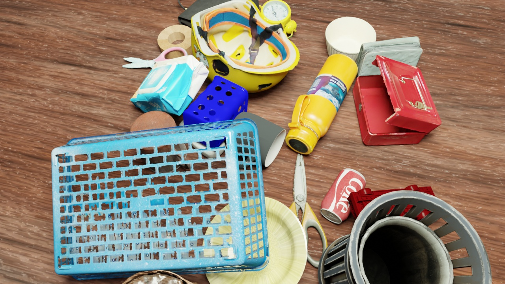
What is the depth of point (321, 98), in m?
0.729
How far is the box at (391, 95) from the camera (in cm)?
75.7
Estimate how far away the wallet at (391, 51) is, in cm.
80.6
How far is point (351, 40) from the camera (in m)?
0.826
